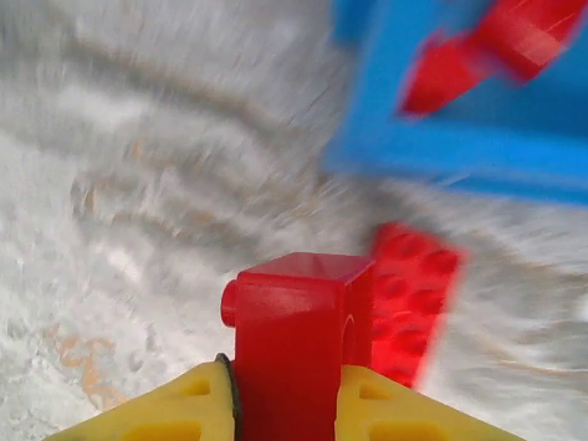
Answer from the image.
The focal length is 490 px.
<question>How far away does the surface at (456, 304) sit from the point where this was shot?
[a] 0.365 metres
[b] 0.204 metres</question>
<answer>b</answer>
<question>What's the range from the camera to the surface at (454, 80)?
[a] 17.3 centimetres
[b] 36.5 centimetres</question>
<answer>a</answer>
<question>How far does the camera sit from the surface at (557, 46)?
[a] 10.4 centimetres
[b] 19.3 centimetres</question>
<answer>b</answer>
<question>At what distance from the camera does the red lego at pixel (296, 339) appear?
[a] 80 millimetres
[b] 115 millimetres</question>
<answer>a</answer>
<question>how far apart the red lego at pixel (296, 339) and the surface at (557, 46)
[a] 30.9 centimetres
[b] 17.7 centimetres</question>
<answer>b</answer>
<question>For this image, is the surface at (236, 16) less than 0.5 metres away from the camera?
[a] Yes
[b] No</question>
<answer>a</answer>
